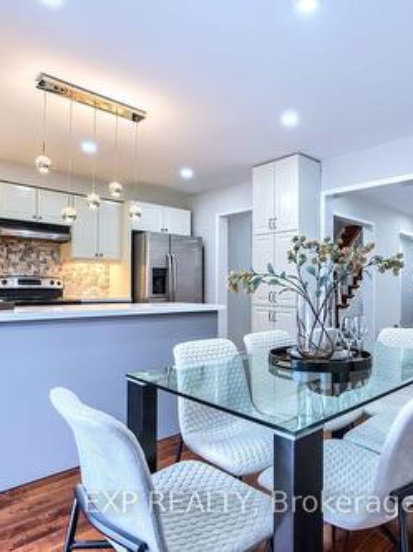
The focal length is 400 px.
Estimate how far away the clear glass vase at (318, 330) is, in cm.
198.9
